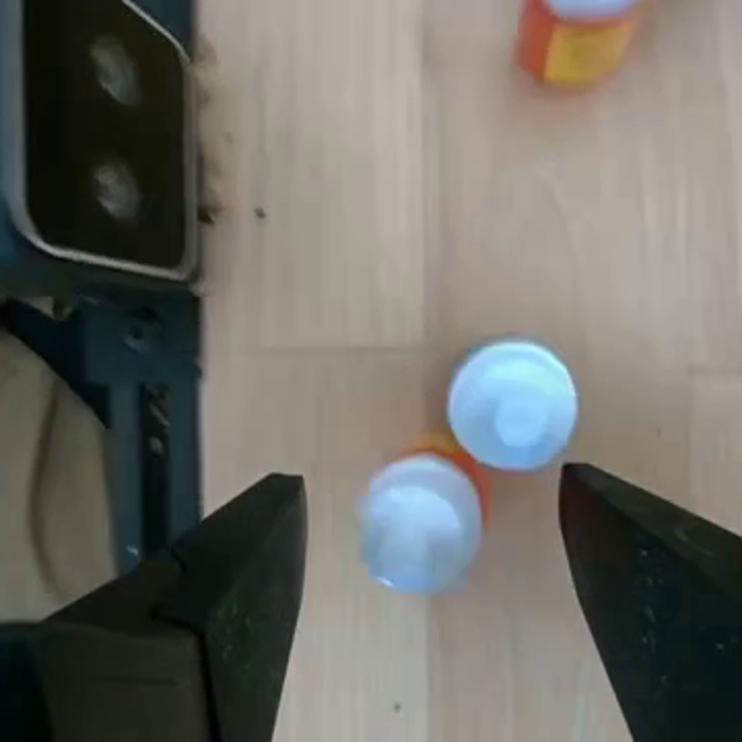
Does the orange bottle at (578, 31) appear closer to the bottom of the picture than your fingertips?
no
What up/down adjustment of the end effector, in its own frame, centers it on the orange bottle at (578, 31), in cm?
up 6.8
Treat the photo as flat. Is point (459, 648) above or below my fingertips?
below
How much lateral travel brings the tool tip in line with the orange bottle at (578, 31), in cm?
right 2.0
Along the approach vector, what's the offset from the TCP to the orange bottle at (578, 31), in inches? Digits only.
0.5
